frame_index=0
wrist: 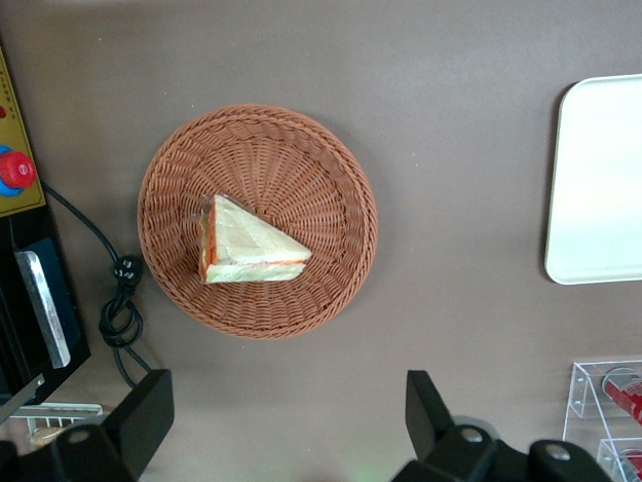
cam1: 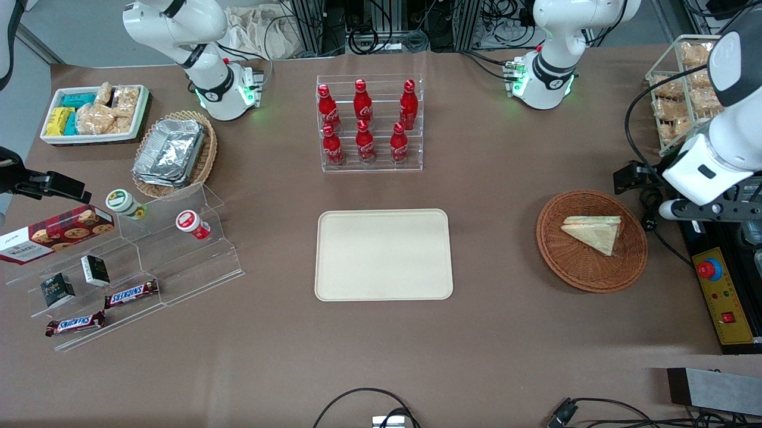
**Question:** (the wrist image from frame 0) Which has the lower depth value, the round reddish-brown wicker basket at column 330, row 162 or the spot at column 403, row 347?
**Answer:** The round reddish-brown wicker basket at column 330, row 162

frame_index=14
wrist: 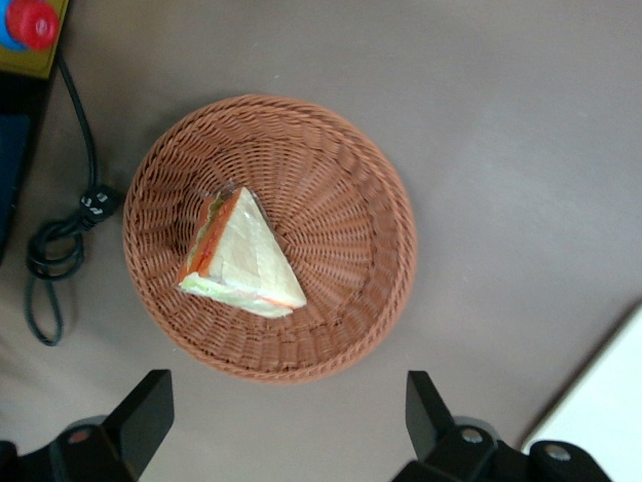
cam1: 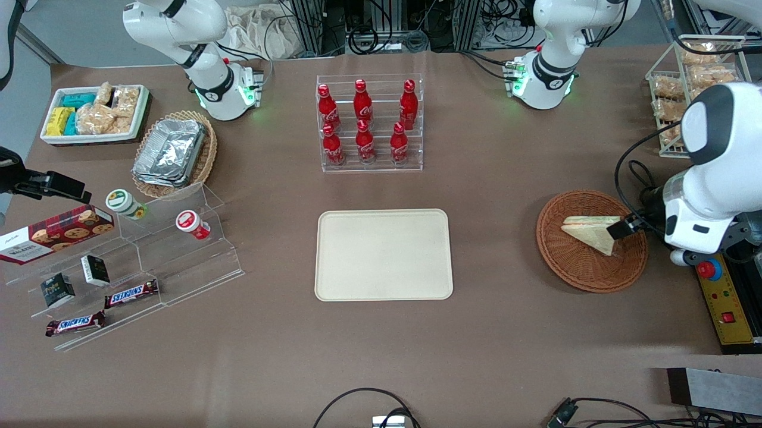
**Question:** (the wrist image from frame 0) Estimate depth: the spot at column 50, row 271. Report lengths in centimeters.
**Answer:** 51.6 centimeters

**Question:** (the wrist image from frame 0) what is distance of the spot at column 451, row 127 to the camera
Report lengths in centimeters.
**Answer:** 50.5 centimeters

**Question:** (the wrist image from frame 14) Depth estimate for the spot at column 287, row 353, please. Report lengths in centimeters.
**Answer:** 44.7 centimeters

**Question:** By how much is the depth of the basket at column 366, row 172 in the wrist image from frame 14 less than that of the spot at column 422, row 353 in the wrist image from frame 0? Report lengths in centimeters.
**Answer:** 21.2 centimeters

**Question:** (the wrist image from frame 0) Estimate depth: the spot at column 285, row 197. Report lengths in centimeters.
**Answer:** 51.6 centimeters

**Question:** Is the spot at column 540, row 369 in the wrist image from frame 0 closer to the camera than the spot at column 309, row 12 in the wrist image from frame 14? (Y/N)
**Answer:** N

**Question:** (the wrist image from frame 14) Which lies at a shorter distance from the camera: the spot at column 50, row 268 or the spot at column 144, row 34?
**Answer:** The spot at column 144, row 34

